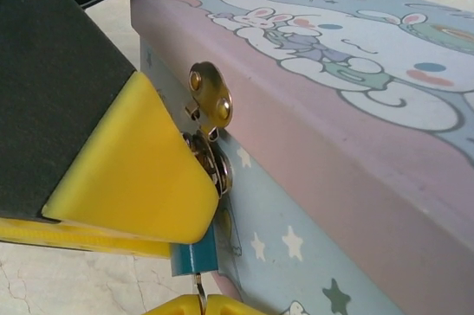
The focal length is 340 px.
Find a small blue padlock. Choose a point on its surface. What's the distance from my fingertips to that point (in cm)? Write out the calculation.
Where the fingertips would meet: pixel (202, 313), depth ~ 9.3 cm
Small blue padlock: pixel (192, 258), depth ~ 8.8 cm
Ahead = object depth - fingertip depth = 8.8 - 9.3 = -0.5 cm
Right of the fingertips ~ -0.3 cm
Down from the fingertips ~ -1.6 cm
Straight-line distance = sqrt(ahead**2 + right**2 + down**2) = sqrt((-0.5)**2 + (-0.3)**2 + (-1.6)**2) = 1.7 cm
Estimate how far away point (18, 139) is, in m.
0.063
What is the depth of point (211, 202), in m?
0.086
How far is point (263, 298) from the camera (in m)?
0.085
